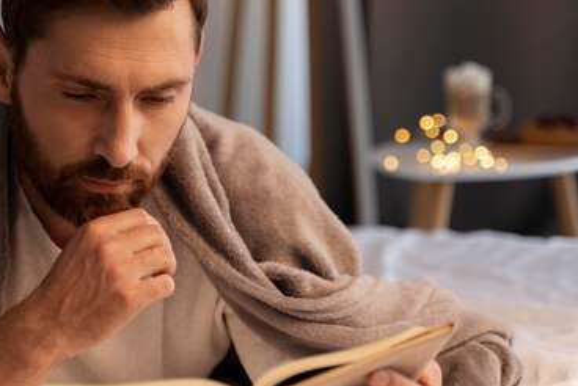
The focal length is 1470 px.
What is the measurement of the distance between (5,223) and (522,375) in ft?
1.94

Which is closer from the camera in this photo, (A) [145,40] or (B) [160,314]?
(A) [145,40]

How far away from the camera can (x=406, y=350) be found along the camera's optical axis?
1.06 meters

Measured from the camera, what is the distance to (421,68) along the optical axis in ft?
14.0

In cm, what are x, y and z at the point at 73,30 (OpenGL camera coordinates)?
(-19, 14, -130)

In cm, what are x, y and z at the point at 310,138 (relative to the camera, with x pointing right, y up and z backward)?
(6, 14, -386)

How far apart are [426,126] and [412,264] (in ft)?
4.87

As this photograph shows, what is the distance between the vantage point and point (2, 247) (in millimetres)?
1399

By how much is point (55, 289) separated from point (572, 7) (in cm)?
304

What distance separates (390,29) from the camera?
4258mm

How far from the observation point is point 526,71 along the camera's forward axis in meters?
4.18

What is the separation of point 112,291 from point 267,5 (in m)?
2.56

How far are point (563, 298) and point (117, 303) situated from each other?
973 mm

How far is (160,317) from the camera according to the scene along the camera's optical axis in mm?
1557

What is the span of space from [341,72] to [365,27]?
0.76 ft

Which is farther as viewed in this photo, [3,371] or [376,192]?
[376,192]

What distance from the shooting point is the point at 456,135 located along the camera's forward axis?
11.8 feet

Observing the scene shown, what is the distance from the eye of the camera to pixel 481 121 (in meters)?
3.58

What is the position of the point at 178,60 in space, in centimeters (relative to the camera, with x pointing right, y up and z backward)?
(-10, 12, -133)

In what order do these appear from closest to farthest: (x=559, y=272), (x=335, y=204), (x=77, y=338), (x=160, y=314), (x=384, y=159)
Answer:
(x=77, y=338) < (x=160, y=314) < (x=559, y=272) < (x=384, y=159) < (x=335, y=204)

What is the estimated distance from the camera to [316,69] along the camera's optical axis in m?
3.75

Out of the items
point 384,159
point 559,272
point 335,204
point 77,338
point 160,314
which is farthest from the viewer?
point 335,204

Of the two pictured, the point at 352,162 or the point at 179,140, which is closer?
the point at 179,140
